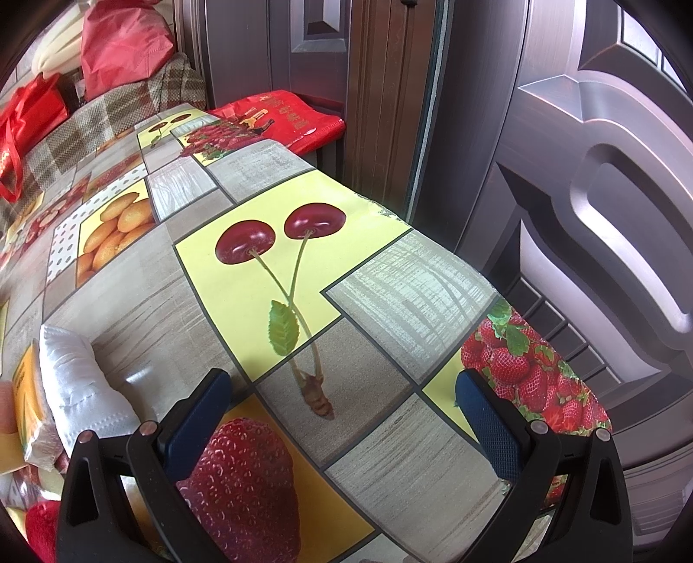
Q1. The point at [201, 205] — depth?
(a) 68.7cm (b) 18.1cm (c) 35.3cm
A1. (b) 18.1cm

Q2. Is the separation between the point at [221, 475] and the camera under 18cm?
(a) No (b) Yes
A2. (b) Yes

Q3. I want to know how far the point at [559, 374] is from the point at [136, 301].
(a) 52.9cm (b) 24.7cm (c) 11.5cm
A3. (b) 24.7cm

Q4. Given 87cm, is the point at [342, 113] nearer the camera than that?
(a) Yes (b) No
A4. (a) Yes

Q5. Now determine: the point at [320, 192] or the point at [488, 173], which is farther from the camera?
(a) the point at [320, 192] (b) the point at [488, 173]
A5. (b) the point at [488, 173]

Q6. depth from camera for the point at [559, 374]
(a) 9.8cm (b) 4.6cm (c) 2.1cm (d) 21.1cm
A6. (a) 9.8cm

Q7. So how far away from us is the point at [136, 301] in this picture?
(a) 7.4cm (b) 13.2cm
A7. (b) 13.2cm

